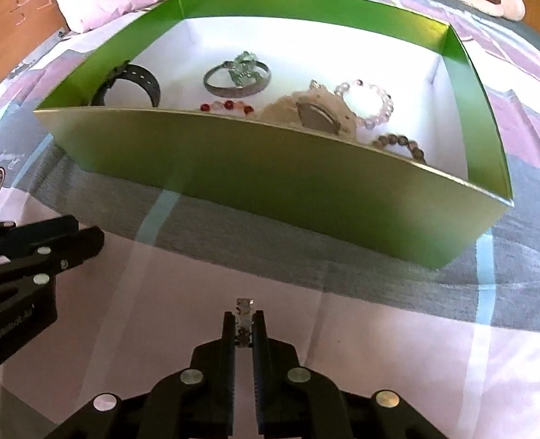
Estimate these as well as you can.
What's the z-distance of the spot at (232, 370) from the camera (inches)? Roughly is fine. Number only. 3
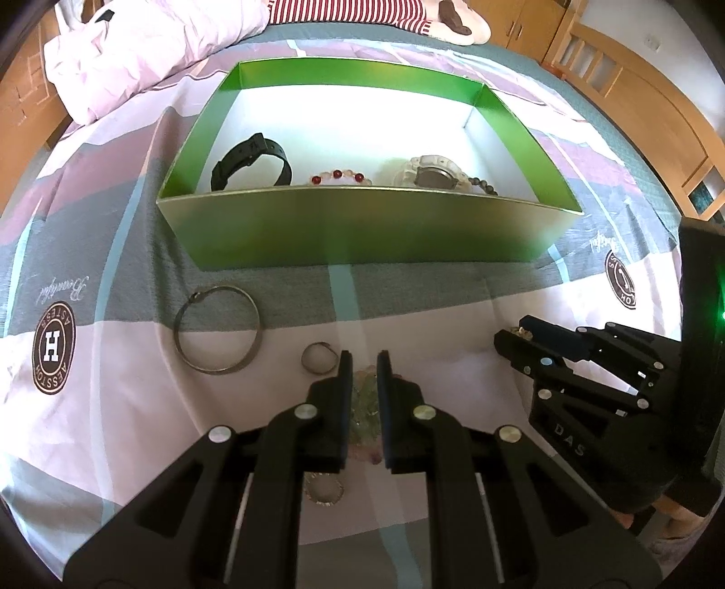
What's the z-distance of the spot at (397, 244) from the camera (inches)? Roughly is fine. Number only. 7
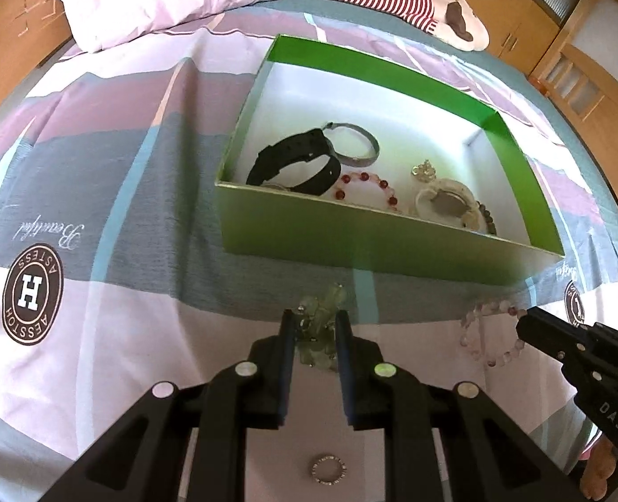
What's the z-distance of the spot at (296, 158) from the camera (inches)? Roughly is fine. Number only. 6
